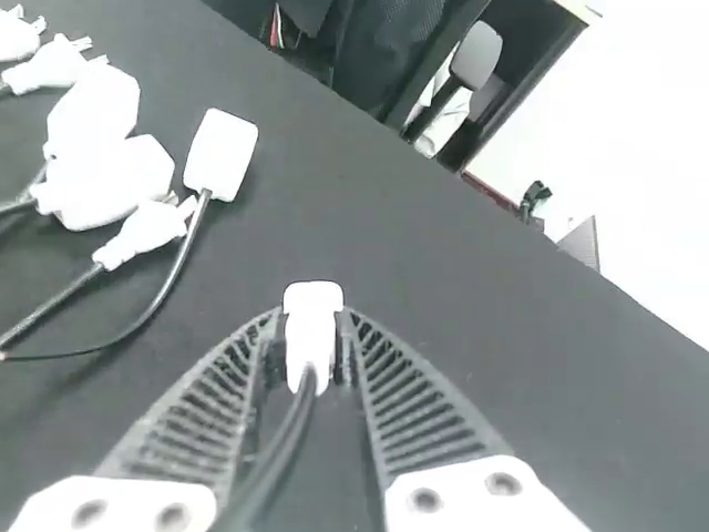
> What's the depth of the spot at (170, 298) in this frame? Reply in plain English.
Looks like 22.3 cm.
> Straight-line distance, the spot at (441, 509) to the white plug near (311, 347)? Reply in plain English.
~5.4 cm
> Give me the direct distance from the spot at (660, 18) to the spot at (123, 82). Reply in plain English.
103.4 cm
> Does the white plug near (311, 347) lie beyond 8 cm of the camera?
Yes
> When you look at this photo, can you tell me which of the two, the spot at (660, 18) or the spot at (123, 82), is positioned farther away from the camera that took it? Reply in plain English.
the spot at (660, 18)
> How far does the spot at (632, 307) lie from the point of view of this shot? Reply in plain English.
The camera is 39.7 cm from the spot at (632, 307).
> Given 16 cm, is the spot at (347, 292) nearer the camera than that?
No
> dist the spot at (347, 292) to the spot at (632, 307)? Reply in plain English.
Roughly 25.7 cm.
